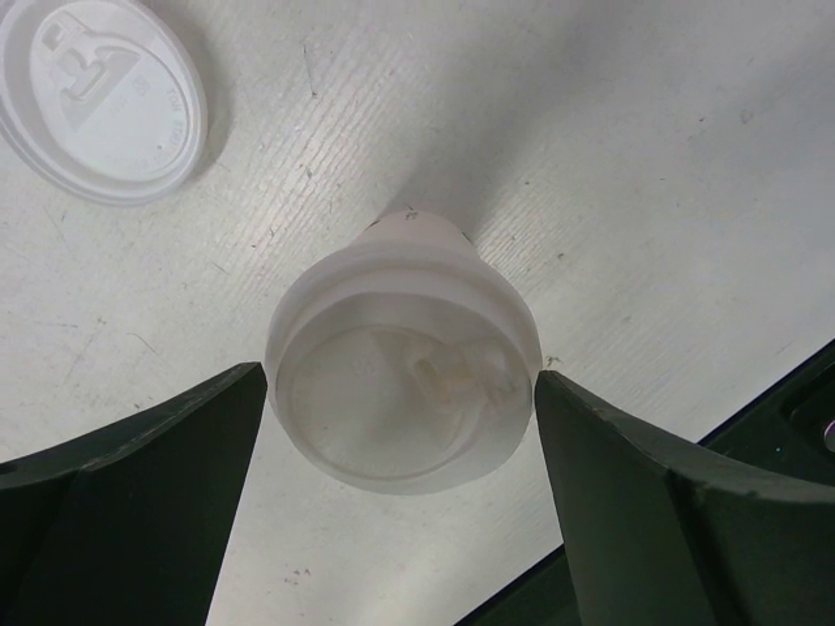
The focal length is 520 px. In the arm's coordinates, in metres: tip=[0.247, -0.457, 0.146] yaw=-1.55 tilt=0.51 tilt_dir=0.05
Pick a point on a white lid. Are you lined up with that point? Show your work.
White lid: pixel (102, 101)
Where the gripper would land: (397, 377)
Error right in the picture ≈ -0.140 m
Error up in the picture ≈ 0.078 m
Picture right, in the arm's axes = (cos(yaw), sin(yaw)) = (cos(-1.55), sin(-1.55)) = (0.021, -1.000)
Picture up, in the arm's axes = (-sin(yaw), cos(yaw)) = (1.000, 0.021)
Move = error right · picture right + error up · picture up = -0.140 · (0.021, -1.000) + 0.078 · (1.000, 0.021) = (0.075, 0.142) m
New position = tip + move = (0.247, -0.457) + (0.075, 0.142) = (0.322, -0.315) m
Length of the move = √(0.075² + 0.142²) = 0.161 m
Lined up (within 0.02 m)? 0.161 ≥ 0.02, so no
